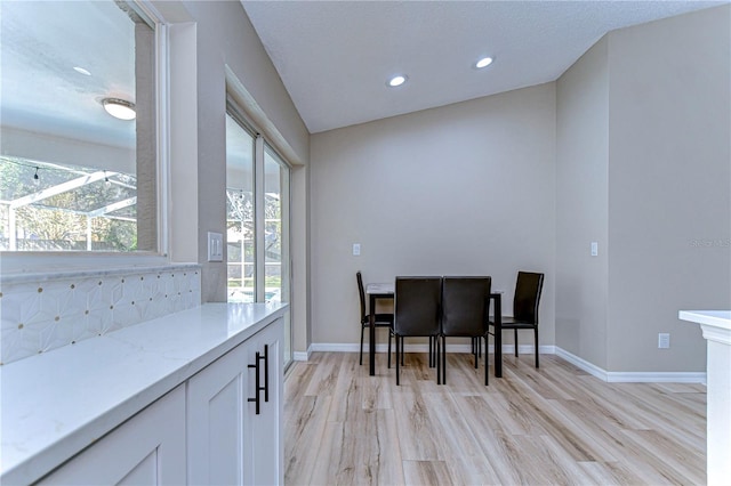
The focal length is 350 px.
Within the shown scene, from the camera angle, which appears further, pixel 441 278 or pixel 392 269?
pixel 392 269

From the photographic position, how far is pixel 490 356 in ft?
11.7

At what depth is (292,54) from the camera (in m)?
2.30

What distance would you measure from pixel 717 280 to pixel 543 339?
1.50 meters

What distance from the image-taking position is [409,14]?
7.03 feet

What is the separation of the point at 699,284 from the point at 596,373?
3.58ft

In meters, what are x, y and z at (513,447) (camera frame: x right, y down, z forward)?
(0.80, 1.11, 1.88)

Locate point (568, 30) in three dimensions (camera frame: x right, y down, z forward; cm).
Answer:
(161, -169, 275)

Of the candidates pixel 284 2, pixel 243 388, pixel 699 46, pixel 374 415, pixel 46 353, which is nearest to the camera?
pixel 46 353

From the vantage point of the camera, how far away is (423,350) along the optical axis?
3.75 metres

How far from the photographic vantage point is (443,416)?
2.24m

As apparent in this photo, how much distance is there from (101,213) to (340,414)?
184cm

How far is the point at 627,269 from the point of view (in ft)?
9.34

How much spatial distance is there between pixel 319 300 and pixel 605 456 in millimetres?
2718

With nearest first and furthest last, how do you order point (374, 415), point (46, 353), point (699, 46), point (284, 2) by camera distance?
point (46, 353), point (284, 2), point (374, 415), point (699, 46)

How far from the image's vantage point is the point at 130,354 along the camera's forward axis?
668 mm

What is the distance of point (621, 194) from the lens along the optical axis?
2854 millimetres

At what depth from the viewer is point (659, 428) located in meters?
2.09

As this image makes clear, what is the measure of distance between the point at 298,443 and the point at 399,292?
1.35 m

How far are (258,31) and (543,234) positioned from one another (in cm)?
324

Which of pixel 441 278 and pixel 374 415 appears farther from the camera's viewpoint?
pixel 441 278

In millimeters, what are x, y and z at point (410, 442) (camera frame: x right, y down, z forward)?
(252, 1114, 1937)

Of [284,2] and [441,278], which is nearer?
[284,2]
